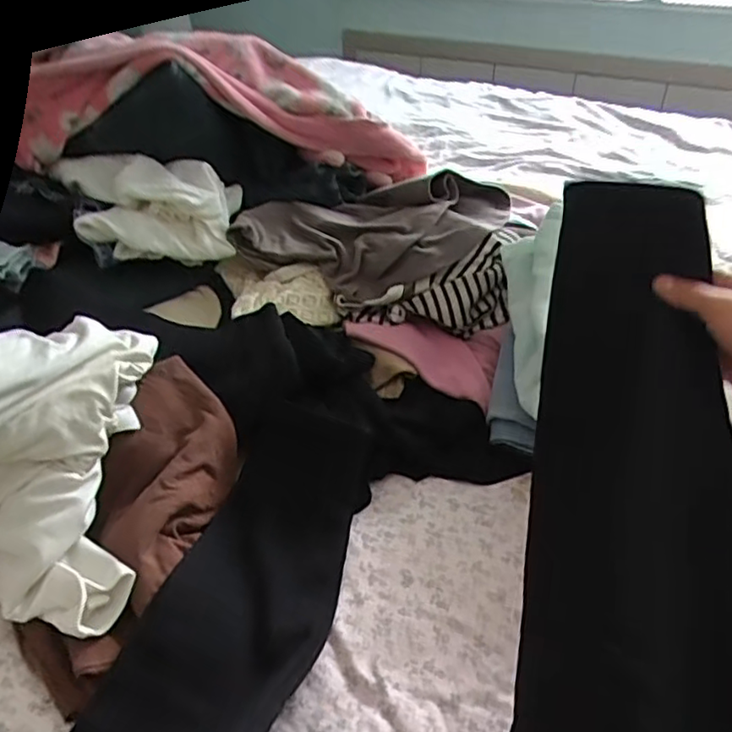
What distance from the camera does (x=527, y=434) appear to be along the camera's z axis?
2.109 ft

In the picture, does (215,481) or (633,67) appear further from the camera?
(633,67)

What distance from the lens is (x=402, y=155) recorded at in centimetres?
95.1

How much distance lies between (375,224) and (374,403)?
26.4cm

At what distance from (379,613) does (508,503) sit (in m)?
0.173

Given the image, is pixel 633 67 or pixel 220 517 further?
pixel 633 67

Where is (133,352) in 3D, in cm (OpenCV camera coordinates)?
(-22.4, -1.3, 60.2)

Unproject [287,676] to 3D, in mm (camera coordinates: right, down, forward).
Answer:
(-51, 201, 405)

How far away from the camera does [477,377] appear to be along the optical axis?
0.718 metres

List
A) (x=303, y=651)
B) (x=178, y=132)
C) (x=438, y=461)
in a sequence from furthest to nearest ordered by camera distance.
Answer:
(x=178, y=132) > (x=438, y=461) > (x=303, y=651)

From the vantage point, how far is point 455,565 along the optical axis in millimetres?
537

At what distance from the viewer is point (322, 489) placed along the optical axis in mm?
568

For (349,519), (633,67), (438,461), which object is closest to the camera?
(349,519)

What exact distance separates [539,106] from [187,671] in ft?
5.138

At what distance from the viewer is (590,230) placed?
18.99 inches

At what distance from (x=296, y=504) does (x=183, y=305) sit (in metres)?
0.346

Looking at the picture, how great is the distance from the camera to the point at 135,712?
419 millimetres

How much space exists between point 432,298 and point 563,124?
1.020 meters

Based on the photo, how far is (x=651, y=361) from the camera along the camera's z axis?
565 millimetres

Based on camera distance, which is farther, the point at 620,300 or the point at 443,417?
the point at 443,417

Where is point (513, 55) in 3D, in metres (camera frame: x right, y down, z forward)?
(0.563, -1.186, 2.388)

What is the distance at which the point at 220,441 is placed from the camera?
0.581 meters

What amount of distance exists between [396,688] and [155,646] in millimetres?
176
